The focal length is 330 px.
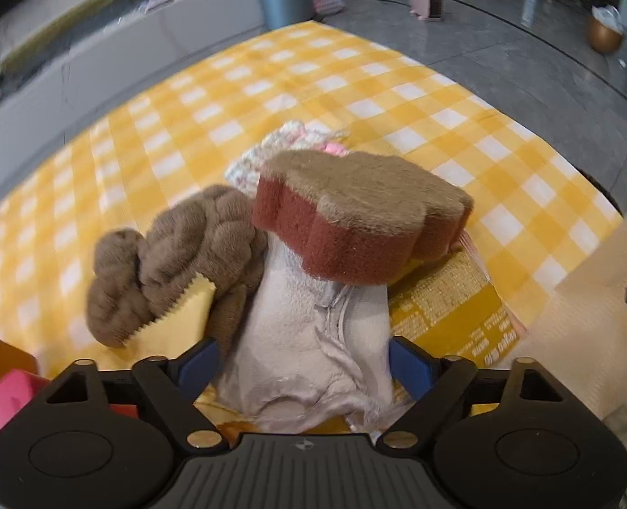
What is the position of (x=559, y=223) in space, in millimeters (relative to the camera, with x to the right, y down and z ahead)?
(192, -26, 209)

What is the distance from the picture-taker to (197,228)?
0.16m

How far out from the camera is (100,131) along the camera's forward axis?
0.33m

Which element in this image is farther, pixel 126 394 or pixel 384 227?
pixel 384 227

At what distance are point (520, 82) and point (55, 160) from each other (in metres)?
1.43

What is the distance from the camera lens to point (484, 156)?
0.24m

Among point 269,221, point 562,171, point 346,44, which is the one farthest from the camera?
point 346,44

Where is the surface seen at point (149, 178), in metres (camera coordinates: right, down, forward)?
(-0.145, -0.068, 0.267)

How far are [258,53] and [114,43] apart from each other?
1184 millimetres

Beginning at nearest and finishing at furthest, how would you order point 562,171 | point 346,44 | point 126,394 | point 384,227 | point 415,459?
point 415,459, point 126,394, point 384,227, point 562,171, point 346,44

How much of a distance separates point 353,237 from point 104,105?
5.141ft

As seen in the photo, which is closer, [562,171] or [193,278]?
[193,278]

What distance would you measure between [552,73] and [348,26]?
0.97m

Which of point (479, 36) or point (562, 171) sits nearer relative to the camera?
point (562, 171)

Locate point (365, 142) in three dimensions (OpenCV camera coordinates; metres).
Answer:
(0.042, -0.091, 0.260)

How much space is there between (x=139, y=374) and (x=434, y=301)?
13.6 cm

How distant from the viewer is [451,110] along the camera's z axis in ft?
0.92

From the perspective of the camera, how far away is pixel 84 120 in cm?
113.9

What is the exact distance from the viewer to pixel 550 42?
49.17 inches

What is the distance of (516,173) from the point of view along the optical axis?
0.770 ft

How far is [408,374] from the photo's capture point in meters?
0.12

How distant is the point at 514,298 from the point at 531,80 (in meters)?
1.34

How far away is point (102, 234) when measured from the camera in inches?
9.38
